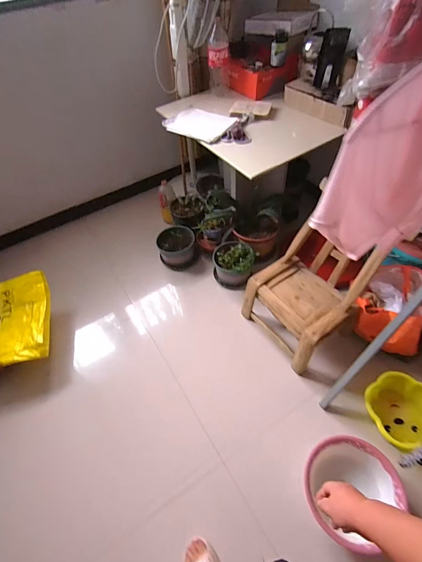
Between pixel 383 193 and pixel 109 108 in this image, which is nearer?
pixel 383 193

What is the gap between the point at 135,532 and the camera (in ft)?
3.833

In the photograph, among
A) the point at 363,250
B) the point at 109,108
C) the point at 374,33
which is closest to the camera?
the point at 363,250

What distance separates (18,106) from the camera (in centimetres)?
166.5

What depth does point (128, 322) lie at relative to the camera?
8.889 feet

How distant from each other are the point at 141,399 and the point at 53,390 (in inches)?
17.86

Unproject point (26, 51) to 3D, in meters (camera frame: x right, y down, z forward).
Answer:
(-0.871, -1.085, 1.475)

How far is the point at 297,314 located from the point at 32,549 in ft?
4.440

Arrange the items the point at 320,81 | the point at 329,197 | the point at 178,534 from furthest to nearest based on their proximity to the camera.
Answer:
the point at 320,81 > the point at 178,534 > the point at 329,197

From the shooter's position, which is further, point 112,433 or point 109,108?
point 109,108

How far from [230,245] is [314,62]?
0.891 meters

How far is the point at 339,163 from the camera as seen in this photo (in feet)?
1.590

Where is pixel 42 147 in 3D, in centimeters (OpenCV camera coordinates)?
(-98.7, -78.3, 183.1)

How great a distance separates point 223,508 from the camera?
1.075 metres

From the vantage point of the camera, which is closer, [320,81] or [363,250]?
[363,250]

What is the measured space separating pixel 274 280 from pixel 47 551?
1363 mm

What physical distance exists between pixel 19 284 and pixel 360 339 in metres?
1.550

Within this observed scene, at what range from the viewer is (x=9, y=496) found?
50.19 inches

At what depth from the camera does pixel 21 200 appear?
188.4 centimetres

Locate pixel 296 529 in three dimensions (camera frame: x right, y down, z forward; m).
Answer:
(0.280, 0.814, 1.020)

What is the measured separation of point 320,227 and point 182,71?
4.453ft

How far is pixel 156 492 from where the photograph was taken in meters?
1.209

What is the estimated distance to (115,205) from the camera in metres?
2.175
